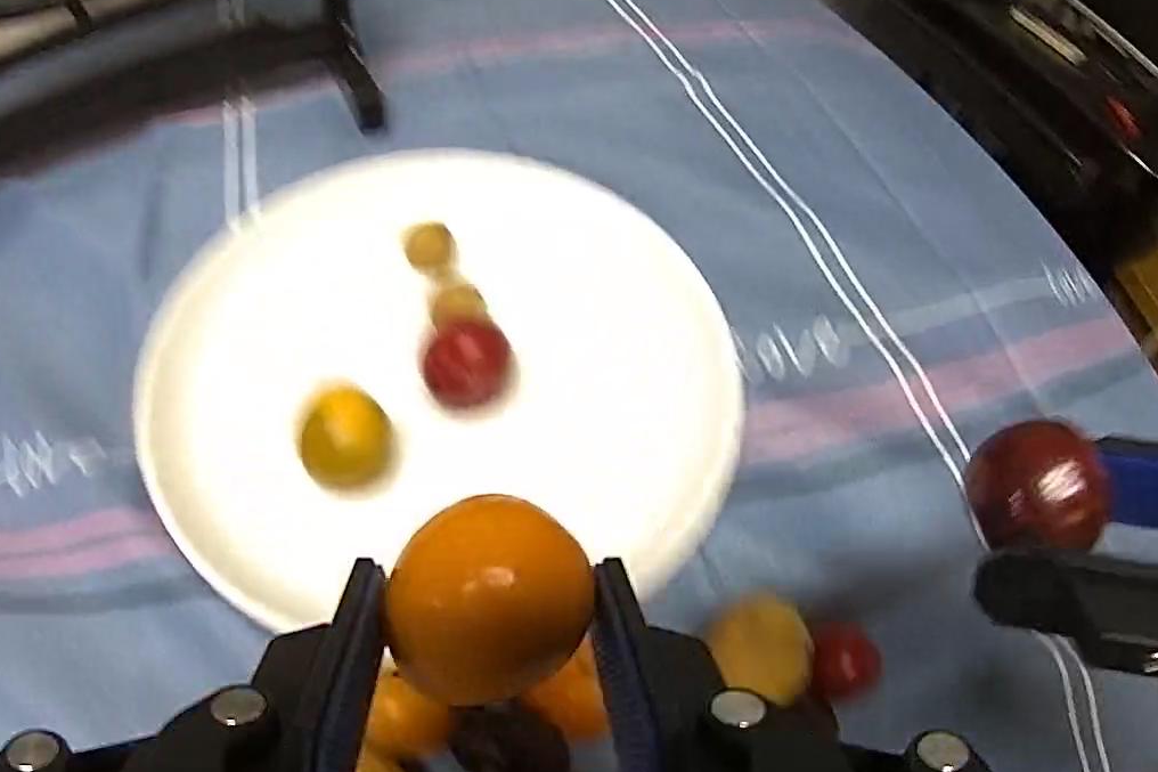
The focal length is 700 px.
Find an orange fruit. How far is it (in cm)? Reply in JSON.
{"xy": [491, 598], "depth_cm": 10.3}
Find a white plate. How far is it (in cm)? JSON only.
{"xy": [600, 244], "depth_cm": 34.0}
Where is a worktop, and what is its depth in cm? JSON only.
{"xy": [885, 221], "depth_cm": 36.7}
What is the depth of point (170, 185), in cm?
40.1
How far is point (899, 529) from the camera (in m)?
0.269
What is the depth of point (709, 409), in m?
0.280
